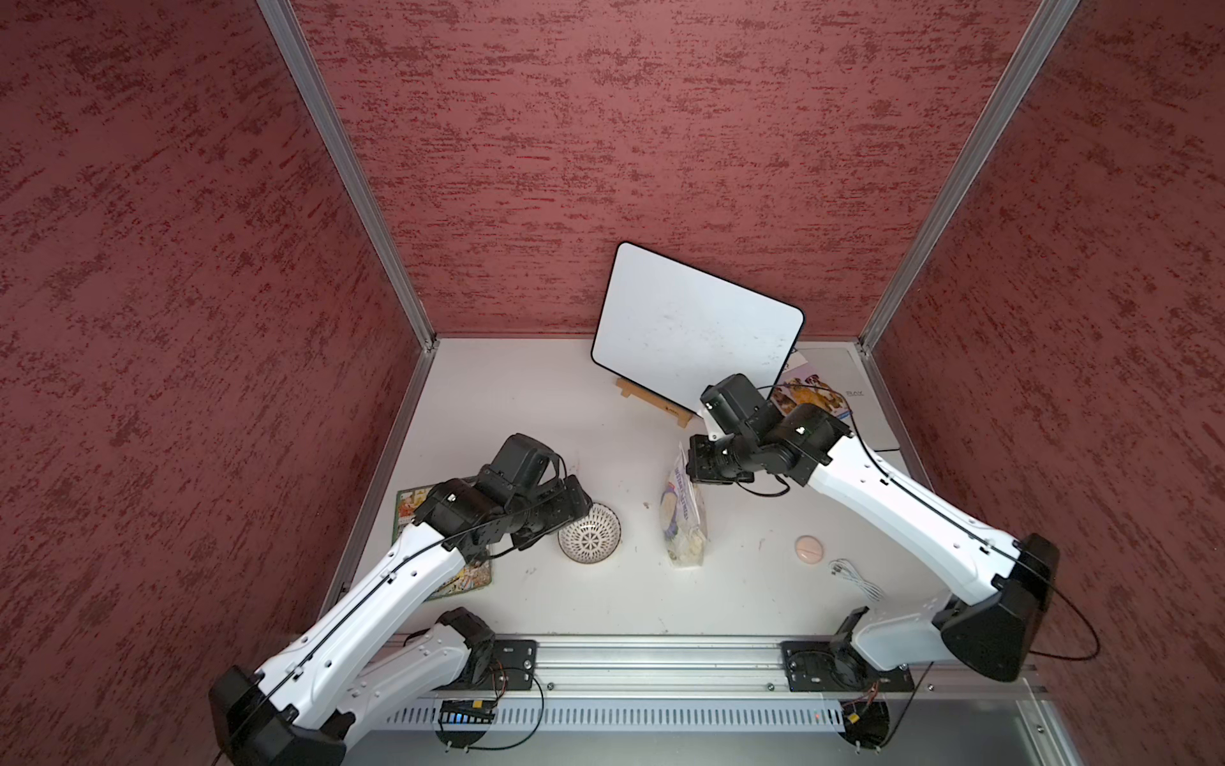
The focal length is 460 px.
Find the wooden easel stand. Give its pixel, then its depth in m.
(628, 389), 1.073 m
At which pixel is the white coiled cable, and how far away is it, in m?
(845, 568), 0.843 m
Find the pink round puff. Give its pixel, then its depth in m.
(809, 549), 0.865 m
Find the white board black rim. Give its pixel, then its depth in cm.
(677, 330), 97.7 cm
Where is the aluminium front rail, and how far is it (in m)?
(612, 657), 0.774 m
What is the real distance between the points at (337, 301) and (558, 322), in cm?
51.2
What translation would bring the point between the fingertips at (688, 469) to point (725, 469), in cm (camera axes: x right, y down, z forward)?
3.5, -2.3, -12.1
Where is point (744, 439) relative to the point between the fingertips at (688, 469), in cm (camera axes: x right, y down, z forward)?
5.1, -7.0, -16.2
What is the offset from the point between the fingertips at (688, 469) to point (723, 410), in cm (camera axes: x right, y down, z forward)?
2.1, -10.8, -17.4
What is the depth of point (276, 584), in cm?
74.5
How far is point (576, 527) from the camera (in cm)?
87.8
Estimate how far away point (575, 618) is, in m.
0.806
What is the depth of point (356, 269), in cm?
95.8
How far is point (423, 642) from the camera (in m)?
0.602
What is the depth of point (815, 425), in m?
0.517
